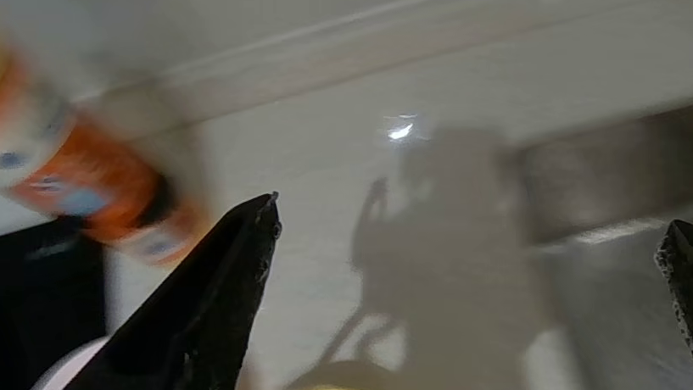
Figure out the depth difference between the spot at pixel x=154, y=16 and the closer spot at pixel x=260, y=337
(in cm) around 9.2 centimeters
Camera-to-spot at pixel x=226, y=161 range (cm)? around 46.0 centimeters
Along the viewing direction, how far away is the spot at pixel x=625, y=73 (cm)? around 41.0 centimeters
